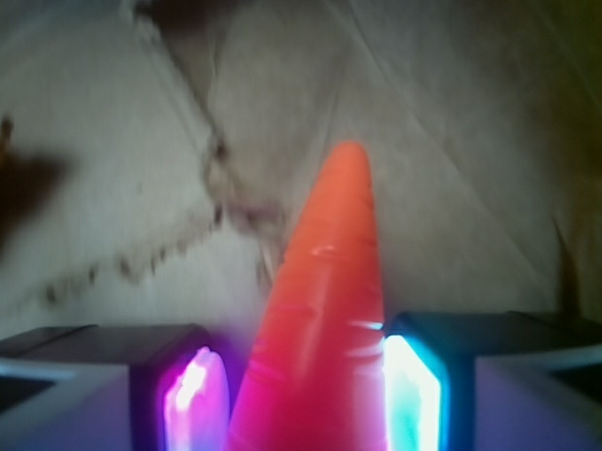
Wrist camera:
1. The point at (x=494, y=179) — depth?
Its depth is about 0.075 m.
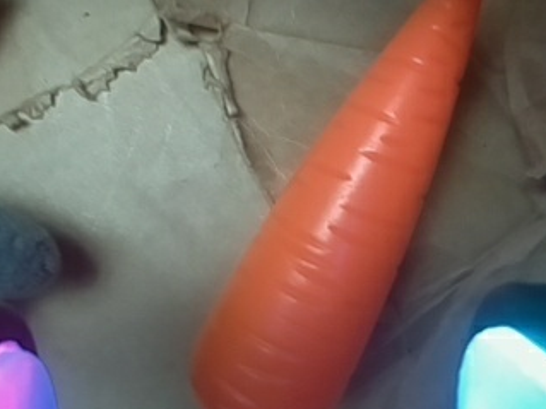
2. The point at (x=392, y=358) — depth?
Its depth is about 0.123 m.
